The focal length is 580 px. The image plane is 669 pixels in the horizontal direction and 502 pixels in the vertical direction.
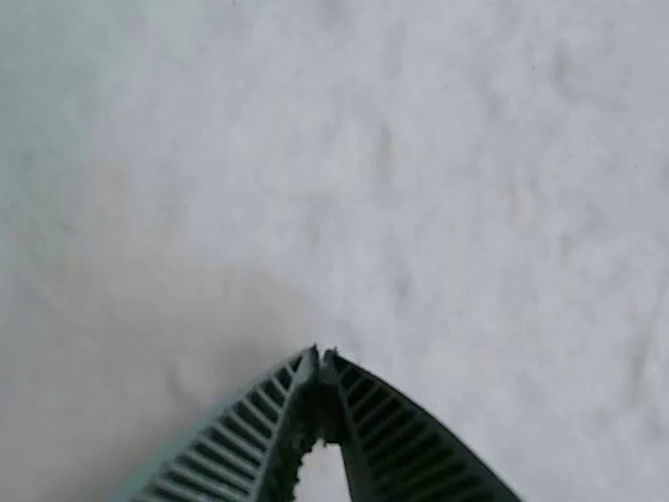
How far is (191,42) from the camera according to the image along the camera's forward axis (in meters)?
0.142

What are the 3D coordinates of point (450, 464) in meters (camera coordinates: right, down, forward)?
(0.018, 0.034, 0.092)

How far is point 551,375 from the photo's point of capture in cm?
14.5

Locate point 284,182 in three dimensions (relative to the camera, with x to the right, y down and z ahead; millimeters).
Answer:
(-12, -17, 143)

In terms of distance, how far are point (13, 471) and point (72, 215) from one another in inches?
2.41

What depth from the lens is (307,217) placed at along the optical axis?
0.143 m

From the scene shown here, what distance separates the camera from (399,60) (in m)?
0.139

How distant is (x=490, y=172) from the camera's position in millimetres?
146

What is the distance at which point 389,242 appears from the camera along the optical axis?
144 millimetres

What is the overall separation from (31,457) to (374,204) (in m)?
0.101

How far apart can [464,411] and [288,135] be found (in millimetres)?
81

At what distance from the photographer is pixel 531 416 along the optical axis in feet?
0.474

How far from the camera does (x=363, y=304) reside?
0.471ft

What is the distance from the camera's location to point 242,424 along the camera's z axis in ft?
0.325

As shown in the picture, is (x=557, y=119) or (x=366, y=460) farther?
(x=557, y=119)

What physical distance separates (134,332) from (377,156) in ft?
0.238

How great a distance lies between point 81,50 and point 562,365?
14.0 cm

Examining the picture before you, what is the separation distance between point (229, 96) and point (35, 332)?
72mm

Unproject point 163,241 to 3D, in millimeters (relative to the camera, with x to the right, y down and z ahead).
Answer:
(-41, -2, 141)

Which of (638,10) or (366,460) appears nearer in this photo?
(366,460)
